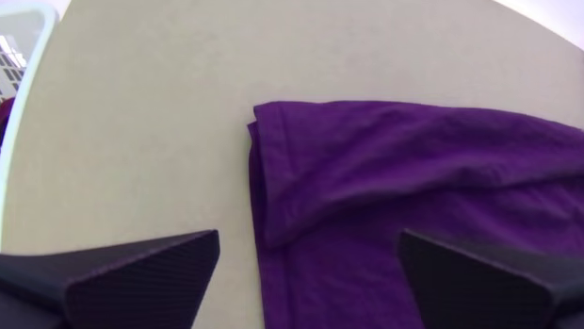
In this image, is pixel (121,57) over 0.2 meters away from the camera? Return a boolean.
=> True
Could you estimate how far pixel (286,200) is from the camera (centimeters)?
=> Around 24.1 centimeters.
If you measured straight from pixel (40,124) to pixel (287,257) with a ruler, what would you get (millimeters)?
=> Around 257 millimeters.
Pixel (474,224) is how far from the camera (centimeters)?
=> Around 27.8 centimeters.
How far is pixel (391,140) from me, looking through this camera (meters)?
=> Around 0.272 meters.
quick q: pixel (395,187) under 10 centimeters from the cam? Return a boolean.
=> False
